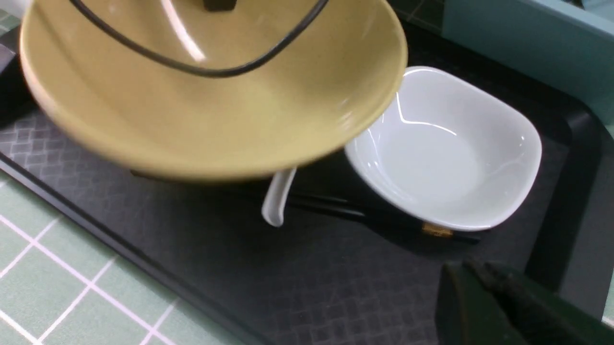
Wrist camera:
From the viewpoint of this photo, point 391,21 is 10.0 inches away.
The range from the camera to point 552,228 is 11.7 inches.
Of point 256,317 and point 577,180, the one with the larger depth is point 577,180.
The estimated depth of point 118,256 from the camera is 10.6 inches.
